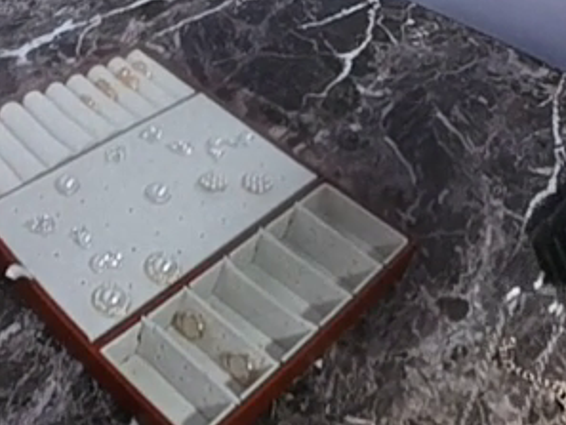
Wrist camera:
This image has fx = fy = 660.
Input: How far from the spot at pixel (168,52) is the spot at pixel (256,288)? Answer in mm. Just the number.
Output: 216
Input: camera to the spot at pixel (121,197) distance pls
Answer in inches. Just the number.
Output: 12
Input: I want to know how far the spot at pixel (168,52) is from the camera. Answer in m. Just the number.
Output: 0.43
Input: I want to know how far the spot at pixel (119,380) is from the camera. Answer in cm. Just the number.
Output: 24
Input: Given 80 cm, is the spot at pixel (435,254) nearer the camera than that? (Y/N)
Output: Y
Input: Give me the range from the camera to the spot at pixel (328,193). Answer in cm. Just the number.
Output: 34
